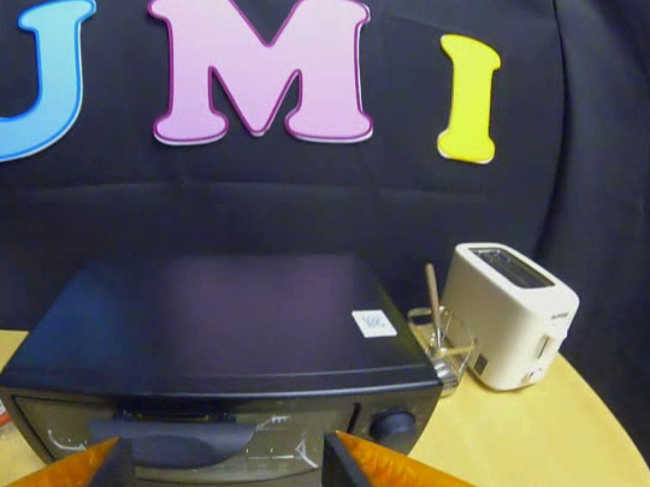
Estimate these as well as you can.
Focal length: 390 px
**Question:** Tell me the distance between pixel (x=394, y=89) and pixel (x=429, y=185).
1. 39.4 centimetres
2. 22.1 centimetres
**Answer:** 2. 22.1 centimetres

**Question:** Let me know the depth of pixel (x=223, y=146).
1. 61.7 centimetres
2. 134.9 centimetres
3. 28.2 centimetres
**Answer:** 1. 61.7 centimetres

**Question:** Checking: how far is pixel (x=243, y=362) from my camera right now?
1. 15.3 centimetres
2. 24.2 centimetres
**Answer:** 2. 24.2 centimetres

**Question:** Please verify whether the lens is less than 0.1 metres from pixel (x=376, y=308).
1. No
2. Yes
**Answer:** 1. No

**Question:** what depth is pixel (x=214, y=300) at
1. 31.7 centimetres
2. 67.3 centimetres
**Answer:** 1. 31.7 centimetres

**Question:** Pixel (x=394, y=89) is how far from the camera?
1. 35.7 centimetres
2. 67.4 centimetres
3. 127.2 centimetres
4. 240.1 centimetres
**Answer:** 2. 67.4 centimetres

